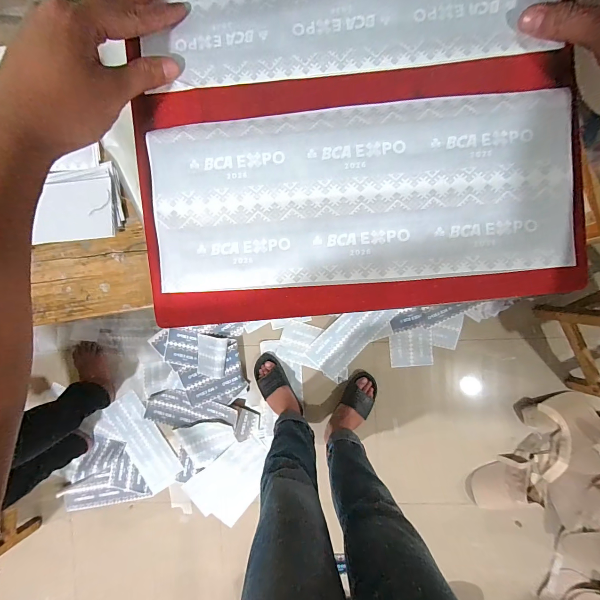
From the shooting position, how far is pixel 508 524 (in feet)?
3.55

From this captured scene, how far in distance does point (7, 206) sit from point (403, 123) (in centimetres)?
30.4

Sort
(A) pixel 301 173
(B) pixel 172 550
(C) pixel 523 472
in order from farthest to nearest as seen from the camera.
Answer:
1. (B) pixel 172 550
2. (C) pixel 523 472
3. (A) pixel 301 173

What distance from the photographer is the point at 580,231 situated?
0.860 feet

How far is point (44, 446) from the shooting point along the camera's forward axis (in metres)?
0.98

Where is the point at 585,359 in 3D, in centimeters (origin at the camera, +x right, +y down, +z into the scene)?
(88.1, 18.2, 95.9)

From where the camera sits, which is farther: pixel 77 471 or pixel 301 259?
pixel 77 471

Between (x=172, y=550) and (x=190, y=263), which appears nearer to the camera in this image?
(x=190, y=263)

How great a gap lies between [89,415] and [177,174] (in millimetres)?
1197

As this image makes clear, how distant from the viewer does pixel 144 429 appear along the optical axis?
1182 mm

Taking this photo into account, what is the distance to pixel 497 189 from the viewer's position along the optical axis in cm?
26.4

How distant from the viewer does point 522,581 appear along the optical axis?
1069mm

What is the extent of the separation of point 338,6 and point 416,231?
203 mm

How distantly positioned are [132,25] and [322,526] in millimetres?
788

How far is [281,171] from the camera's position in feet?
0.89

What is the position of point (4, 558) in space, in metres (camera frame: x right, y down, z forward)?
(-1.135, 0.991, 1.193)

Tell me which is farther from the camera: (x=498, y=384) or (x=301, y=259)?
(x=498, y=384)

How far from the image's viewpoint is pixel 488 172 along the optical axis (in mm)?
263

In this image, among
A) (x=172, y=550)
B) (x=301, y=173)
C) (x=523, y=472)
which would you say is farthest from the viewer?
(x=172, y=550)

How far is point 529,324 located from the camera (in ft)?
3.60

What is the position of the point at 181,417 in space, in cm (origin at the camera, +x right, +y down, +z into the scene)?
(-44.2, 43.7, 116.1)

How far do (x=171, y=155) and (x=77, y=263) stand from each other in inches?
9.35

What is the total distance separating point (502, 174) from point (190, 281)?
0.28 m
